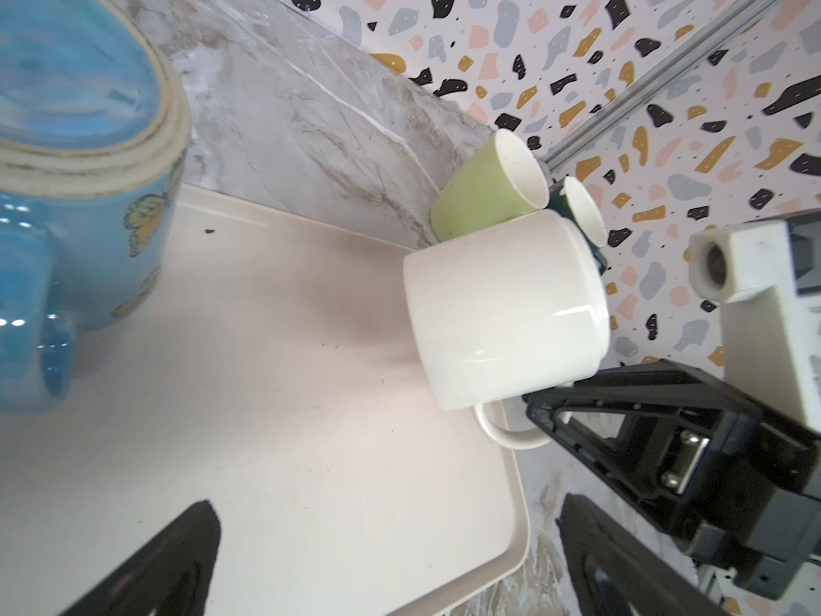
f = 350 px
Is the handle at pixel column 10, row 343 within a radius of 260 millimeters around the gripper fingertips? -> yes
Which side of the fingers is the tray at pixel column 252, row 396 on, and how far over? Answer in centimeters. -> 8.6 centimeters left
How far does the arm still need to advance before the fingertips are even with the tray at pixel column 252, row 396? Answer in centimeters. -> 10.8 centimeters
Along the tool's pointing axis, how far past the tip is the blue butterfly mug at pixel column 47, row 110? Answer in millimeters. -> 47 millimeters
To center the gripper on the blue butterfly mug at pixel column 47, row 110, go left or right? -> left
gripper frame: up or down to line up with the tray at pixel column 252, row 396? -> down
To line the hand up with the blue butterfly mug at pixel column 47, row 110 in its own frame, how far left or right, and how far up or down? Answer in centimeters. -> 9.5 centimeters left, 9.4 centimeters up
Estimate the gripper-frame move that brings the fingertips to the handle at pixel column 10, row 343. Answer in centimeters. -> 10.5 centimeters left, 4.1 centimeters up, 1.9 centimeters forward
